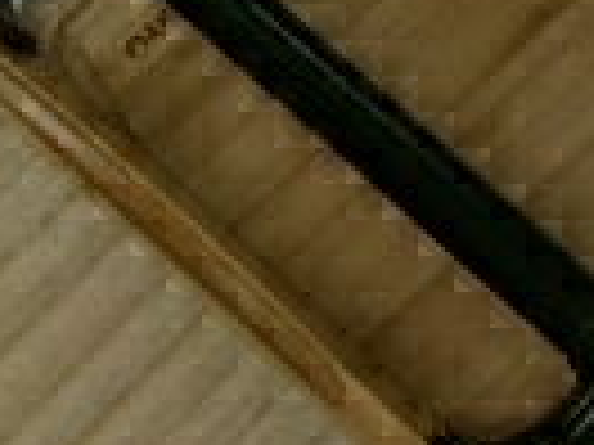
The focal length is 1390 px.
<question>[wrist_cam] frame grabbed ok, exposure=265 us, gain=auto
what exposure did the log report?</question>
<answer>265 us</answer>
<question>Not the pixel distance, the real one: how far is pixel (452,343) from the dark bar handle at pixel (366,146) in mm?</question>
<answer>approximately 78 millimeters</answer>
<question>Can you see whether the dark bar handle at pixel (366,146) or pixel (204,164) is farther from the camera?</question>
<answer>pixel (204,164)</answer>
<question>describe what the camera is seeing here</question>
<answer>A blurry close-up of brown, wood-grained surfaces crossed diagonally by a long dark bar and a tan grooved strip.</answer>
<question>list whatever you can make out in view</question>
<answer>A long dark bar, a tan grooved strip, a brown rounded panel with dark lettering, and wood-grained surfaces.</answer>
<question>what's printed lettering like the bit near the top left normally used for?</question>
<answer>Labelling or branding</answer>
